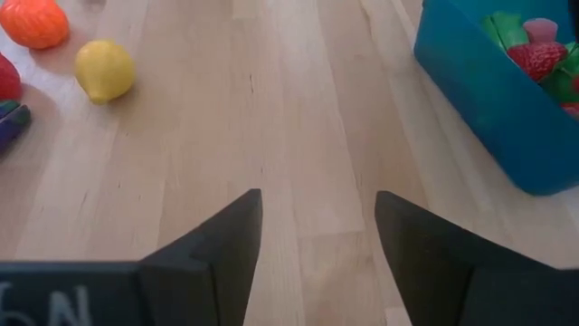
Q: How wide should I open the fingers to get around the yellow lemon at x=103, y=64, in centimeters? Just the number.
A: 4.4
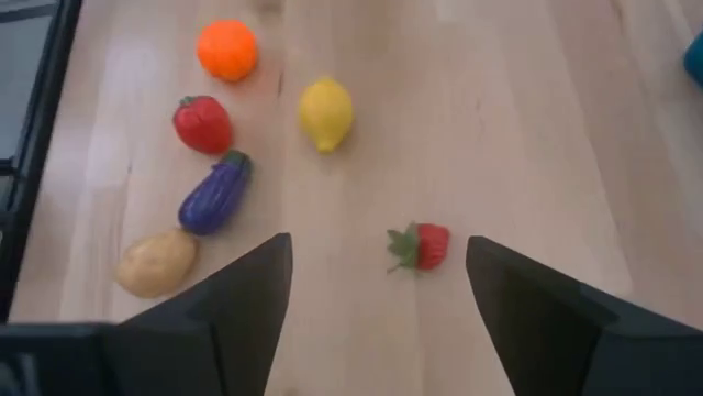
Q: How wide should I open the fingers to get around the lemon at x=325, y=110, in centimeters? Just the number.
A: 4.1
